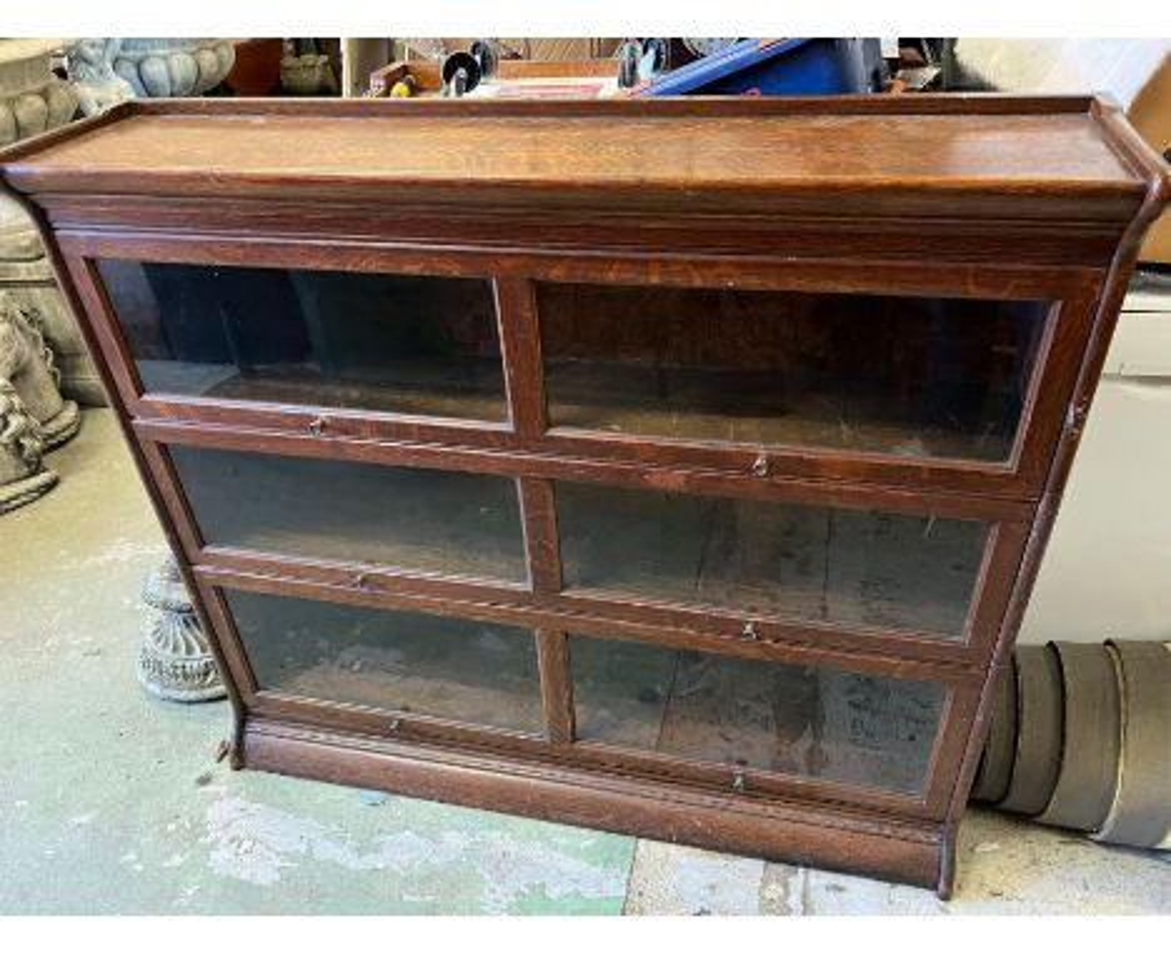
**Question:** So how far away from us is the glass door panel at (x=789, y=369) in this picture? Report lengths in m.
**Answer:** 1.38

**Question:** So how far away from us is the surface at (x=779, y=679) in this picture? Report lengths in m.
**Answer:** 1.61

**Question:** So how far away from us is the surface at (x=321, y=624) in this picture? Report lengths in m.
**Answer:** 1.76

